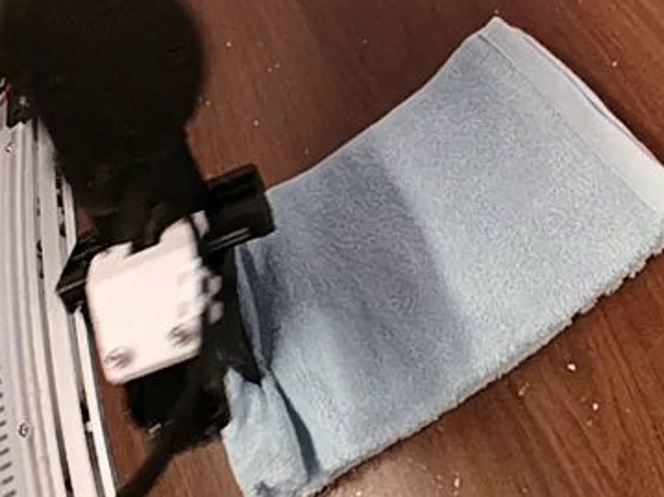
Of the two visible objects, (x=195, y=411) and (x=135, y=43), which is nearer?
(x=135, y=43)

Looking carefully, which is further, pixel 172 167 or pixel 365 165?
pixel 365 165

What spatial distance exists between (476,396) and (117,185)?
0.186 meters

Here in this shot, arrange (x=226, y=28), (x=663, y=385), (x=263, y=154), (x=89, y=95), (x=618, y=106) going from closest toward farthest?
(x=89, y=95) < (x=663, y=385) < (x=618, y=106) < (x=263, y=154) < (x=226, y=28)

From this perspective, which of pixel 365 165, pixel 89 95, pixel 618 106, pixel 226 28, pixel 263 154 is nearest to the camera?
pixel 89 95

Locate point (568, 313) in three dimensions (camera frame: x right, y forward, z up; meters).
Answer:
(0.107, 0.269, -0.029)

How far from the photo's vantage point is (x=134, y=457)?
361 millimetres

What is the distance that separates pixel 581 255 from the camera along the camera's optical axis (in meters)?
0.275

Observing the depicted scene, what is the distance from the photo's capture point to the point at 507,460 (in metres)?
0.267

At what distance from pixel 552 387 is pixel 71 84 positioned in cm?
23.2

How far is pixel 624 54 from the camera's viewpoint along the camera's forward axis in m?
0.308

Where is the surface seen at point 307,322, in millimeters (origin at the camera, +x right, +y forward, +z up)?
(-12, 321, -38)

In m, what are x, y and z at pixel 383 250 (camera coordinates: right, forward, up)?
(0.026, 0.319, -0.001)

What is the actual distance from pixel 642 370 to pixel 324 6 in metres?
0.315

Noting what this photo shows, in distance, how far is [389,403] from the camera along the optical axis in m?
0.290

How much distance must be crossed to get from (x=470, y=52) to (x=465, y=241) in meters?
0.113

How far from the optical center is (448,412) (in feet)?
0.943

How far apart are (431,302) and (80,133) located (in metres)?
0.187

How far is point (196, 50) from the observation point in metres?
0.178

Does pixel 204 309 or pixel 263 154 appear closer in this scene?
pixel 204 309

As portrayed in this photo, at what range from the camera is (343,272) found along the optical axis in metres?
0.323

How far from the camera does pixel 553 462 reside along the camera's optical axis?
0.258m

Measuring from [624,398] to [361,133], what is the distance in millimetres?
203
